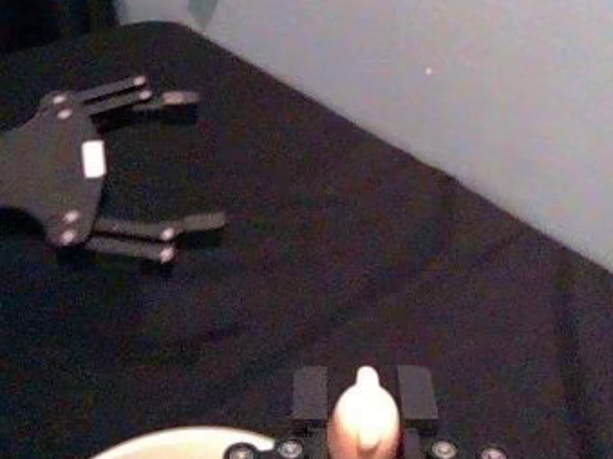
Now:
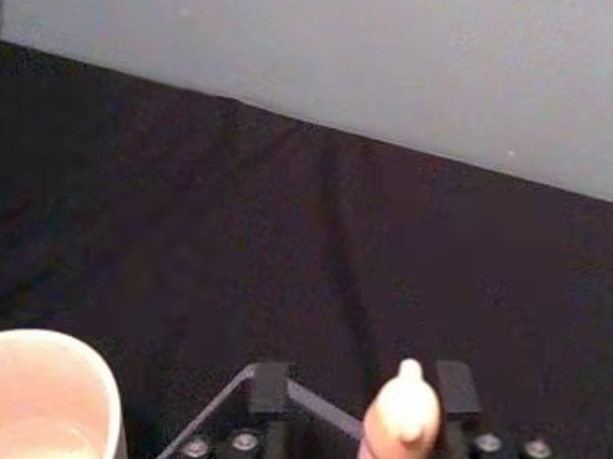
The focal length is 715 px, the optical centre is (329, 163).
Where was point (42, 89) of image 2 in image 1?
[242, 102]
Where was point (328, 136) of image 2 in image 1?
[561, 252]
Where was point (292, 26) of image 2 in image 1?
[557, 124]
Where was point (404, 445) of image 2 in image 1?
moved
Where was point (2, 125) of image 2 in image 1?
[198, 132]
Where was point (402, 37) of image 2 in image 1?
out of view
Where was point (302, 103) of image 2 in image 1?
[534, 204]
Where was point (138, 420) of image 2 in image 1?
out of view
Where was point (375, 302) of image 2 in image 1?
out of view
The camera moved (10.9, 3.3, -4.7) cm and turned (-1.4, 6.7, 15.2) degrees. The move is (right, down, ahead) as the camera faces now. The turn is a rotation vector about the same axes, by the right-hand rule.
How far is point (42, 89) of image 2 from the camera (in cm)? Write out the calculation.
In image 1: (242, 102)
Lens distortion: small
With the camera's turn undone = (242, 102) rotated by (1.4, -6.7, -15.2) degrees = (140, 120)
Shift in x = 140 - 42 = 98 px
Pixels from centre = 140 - 329 = -189 px
Depth = (focal length * move right - pixels from centre * move ahead) / shift = (715 * 10.9 - (-189) * (-4.7)) / 98 = (7793.5 - 888.3) / 98 = 6905.2 / 98 = 70.5 cm
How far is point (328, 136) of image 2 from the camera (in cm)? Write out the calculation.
In image 1: (561, 252)
Lens distortion: small
With the camera's turn undone = (561, 252) rotated by (1.4, -6.7, -15.2) degrees = (484, 181)
Shift in x = 484 - 328 = 156 px
Pixels from centre = 484 - 329 = 155 px
Depth = (focal length * move right - pixels from centre * move ahead) / shift = (715 * 10.9 - 155 * (-4.7)) / 156 = (7793.5 - (-728.5)) / 156 = 8522 / 156 = 54.6 cm
